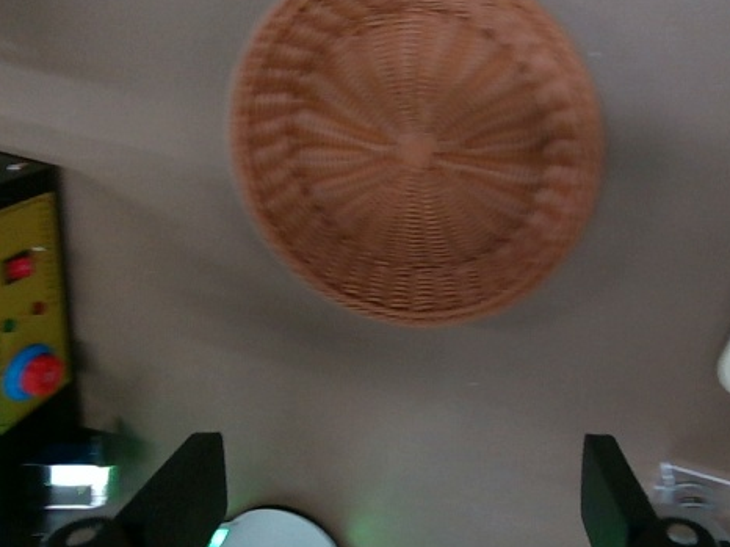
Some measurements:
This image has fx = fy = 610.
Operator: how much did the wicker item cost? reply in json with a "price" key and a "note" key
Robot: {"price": null, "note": "can't tell the price from the photo"}
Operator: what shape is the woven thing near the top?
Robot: it's round.
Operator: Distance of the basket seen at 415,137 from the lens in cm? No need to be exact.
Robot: 51 centimeters.
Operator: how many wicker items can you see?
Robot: there's just one wicker item.
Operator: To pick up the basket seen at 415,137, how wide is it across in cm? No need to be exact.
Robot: 29 centimeters.
